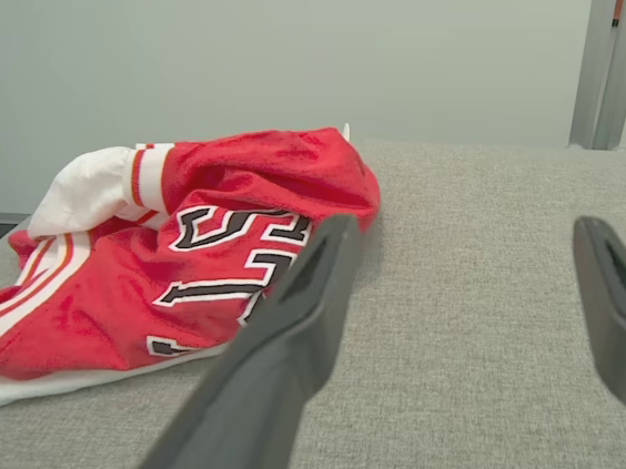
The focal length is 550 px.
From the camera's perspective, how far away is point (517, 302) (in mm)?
270

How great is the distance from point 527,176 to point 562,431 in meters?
0.224

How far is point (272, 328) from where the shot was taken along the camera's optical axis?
8.1cm

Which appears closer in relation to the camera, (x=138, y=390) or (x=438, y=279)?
(x=138, y=390)

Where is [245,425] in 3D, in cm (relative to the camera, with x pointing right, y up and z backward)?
(-0.8, -2.3, -7.1)

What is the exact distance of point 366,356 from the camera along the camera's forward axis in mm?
258

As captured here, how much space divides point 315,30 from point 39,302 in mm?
551

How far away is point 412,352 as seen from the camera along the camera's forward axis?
0.255 metres

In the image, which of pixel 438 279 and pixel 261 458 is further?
pixel 438 279

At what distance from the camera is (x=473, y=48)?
68.0cm

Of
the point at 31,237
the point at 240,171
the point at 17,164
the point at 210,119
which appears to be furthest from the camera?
the point at 17,164

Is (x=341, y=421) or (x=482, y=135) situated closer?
(x=341, y=421)

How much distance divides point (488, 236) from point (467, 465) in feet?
0.497

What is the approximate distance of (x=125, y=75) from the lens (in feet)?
2.701

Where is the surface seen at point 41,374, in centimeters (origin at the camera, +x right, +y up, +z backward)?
(-11.2, -5.9, -26.4)

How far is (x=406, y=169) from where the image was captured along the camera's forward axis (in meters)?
0.410

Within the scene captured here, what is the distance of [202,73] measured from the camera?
2.603 feet

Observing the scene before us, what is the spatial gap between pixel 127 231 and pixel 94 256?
19mm

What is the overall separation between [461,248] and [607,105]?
0.519 metres

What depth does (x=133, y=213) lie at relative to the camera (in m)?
0.295

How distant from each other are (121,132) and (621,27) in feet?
2.372

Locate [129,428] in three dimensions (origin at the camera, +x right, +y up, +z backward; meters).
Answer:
(-0.073, -0.080, -0.249)

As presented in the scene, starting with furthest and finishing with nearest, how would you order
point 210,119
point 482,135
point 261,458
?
1. point 210,119
2. point 482,135
3. point 261,458
